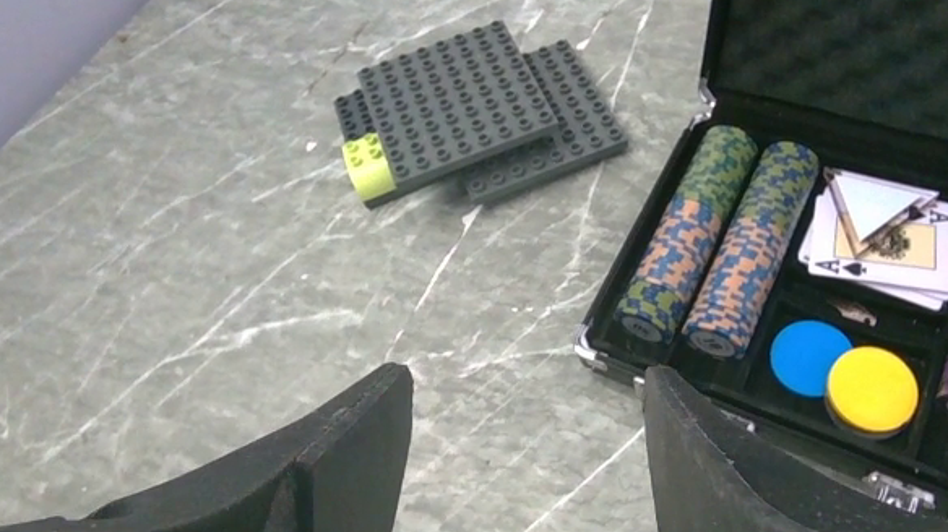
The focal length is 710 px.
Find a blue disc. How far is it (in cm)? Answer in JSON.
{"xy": [810, 357], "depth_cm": 43.1}
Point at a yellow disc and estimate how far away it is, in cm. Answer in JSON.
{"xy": [872, 390], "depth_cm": 40.6}
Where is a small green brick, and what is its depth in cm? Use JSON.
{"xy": [370, 164], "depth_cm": 55.0}
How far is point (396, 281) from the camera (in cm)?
52.9
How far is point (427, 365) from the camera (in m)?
0.490
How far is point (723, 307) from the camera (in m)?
0.420
